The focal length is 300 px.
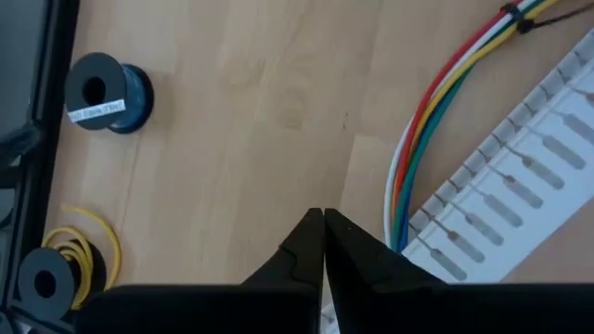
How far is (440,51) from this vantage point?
217 millimetres

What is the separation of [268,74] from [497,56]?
170mm

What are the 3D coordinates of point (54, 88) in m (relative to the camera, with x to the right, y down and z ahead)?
(-0.244, -0.081, 0.297)

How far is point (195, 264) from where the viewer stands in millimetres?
269

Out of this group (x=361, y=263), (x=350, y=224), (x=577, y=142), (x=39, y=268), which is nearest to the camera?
(x=361, y=263)

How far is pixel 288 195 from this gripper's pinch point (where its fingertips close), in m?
0.139

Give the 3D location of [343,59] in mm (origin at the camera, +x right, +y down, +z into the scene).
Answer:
(35, -86, 235)

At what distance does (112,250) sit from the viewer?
0.290 meters

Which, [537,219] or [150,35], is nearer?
[537,219]

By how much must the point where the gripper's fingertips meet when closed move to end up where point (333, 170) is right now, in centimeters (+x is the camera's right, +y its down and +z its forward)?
(1.7, -1.9, 12.8)

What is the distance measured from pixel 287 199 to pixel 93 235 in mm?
205

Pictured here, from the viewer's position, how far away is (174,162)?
0.273 m

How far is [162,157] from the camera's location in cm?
27.6

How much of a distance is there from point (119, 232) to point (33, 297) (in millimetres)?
88

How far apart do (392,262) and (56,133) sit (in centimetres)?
36.4

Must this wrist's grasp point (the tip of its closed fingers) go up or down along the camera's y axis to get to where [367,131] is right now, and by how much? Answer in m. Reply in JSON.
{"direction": "up", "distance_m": 0.049}

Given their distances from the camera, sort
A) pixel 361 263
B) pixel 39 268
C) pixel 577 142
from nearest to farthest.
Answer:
pixel 361 263, pixel 577 142, pixel 39 268

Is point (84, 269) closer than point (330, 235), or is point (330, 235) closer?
point (330, 235)

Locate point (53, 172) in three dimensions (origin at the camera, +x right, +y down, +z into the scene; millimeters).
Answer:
(-256, 2, 309)

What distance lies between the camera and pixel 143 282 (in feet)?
0.927

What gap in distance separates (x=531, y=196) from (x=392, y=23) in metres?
0.157

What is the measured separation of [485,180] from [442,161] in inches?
1.24

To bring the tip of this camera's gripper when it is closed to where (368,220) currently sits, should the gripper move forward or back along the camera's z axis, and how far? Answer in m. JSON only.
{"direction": "forward", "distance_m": 0.121}

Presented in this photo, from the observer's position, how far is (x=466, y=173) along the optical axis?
214mm

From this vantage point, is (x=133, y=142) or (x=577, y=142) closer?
(x=577, y=142)

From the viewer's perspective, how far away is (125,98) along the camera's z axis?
0.248 m

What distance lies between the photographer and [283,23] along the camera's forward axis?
0.811ft
